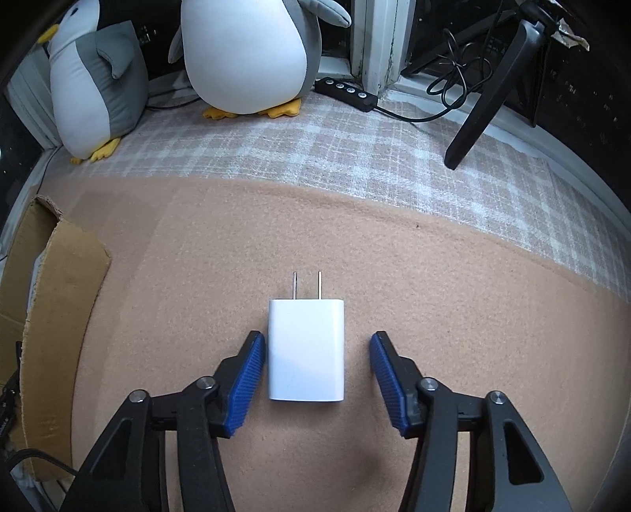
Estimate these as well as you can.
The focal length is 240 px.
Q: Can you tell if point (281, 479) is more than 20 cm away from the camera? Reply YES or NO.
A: NO
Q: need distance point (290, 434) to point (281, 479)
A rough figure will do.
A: 3 cm
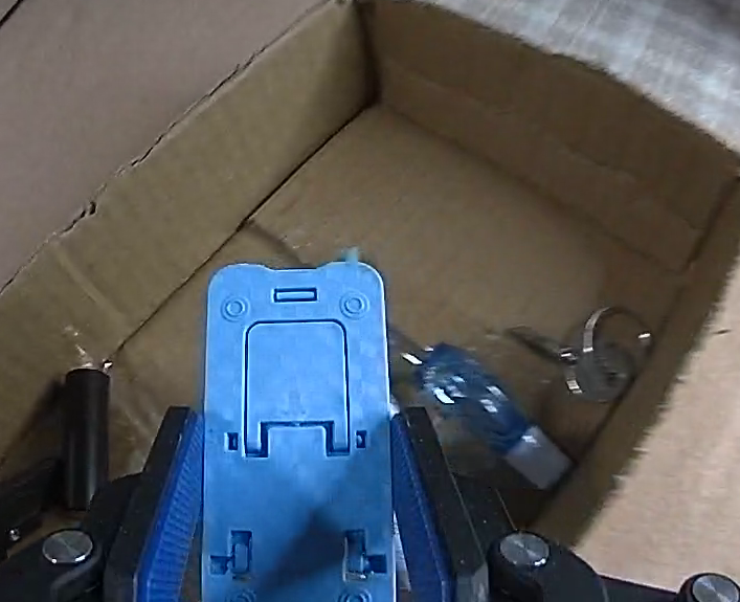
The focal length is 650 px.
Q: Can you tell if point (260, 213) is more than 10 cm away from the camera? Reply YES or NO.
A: YES
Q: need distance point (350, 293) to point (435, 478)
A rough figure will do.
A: 5 cm
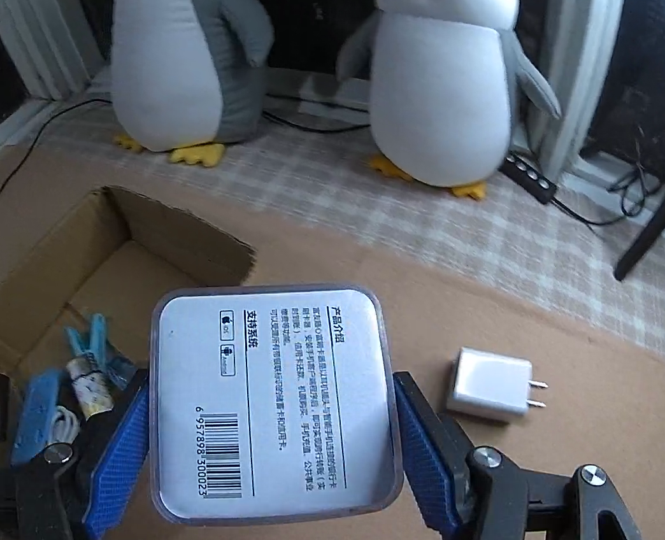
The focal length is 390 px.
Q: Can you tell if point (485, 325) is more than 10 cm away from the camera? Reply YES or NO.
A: YES
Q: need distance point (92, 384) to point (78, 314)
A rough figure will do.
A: 8 cm
